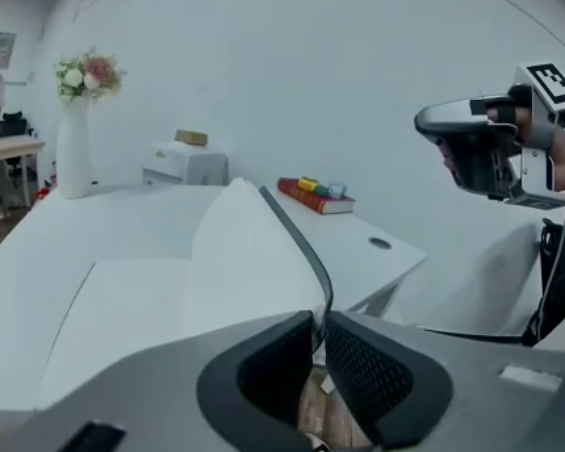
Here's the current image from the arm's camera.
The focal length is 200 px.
| viewer distance to the spot at pixel column 471, row 248 | 73.7 cm. |
| Euclidean the spot at pixel column 365, row 276–the spot at pixel column 417, row 310 | 86.9 cm. |
| the spot at pixel column 365, row 276 distance from viewpoint | 36.0 cm. |
| the spot at pixel column 386, row 59 to the spot at pixel column 369, row 185 dist | 61.5 cm. |
